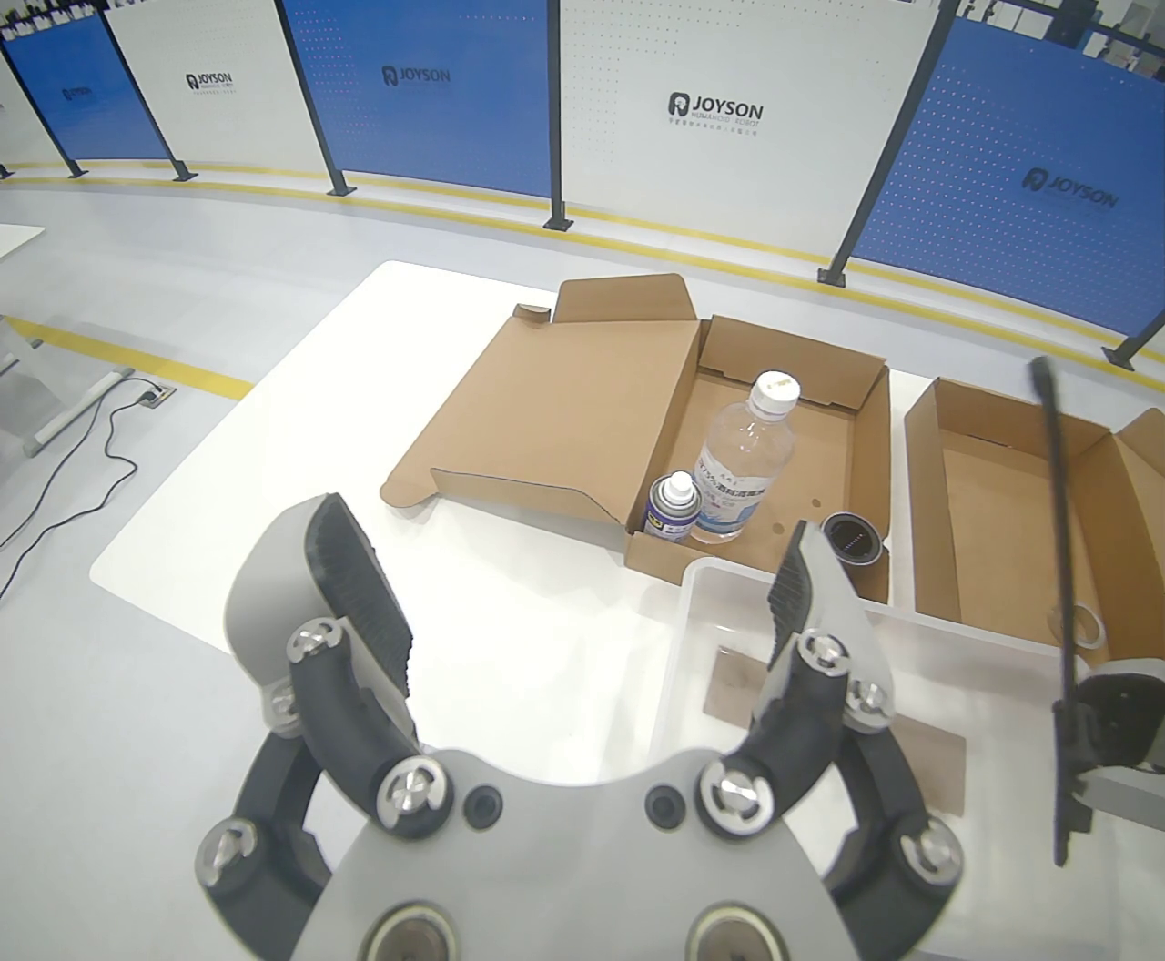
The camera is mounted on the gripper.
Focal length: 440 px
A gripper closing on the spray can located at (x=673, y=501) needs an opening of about 0.04 meters.
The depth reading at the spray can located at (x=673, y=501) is 0.34 meters.
